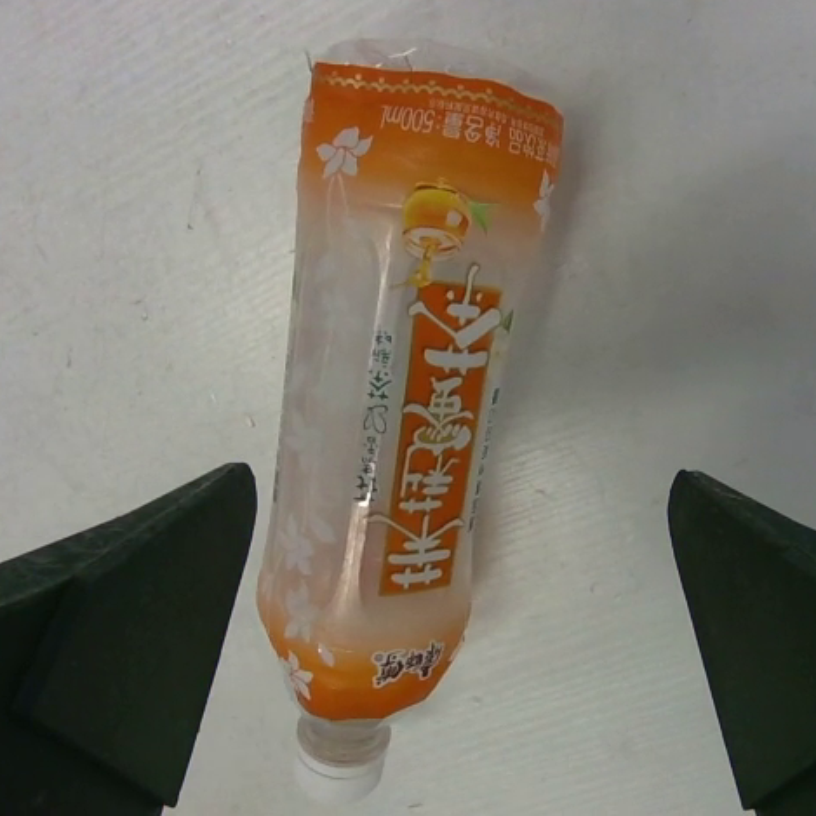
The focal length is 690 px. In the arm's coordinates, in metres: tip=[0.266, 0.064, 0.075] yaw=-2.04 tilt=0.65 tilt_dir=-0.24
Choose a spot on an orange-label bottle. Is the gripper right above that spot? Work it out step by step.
Orange-label bottle: pixel (409, 416)
Going straight down, the gripper lands at: (479, 448)
Error right in the picture ≈ -0.015 m
Error up in the picture ≈ 0.010 m
Picture right, in the arm's axes = (cos(yaw), sin(yaw)) = (cos(-2.04), sin(-2.04)) = (-0.452, -0.892)
Picture up, in the arm's axes = (-sin(yaw), cos(yaw)) = (0.892, -0.452)
Move = error right · picture right + error up · picture up = -0.015 · (-0.452, -0.892) + 0.010 · (0.892, -0.452) = (0.016, 0.009) m
New position = tip + move = (0.266, 0.064) + (0.016, 0.009) = (0.282, 0.073) m
Distance to move = √(0.016² + 0.009²) = 0.018 m
Lined up (within 0.02 m)? 0.018 < 0.02, so yes
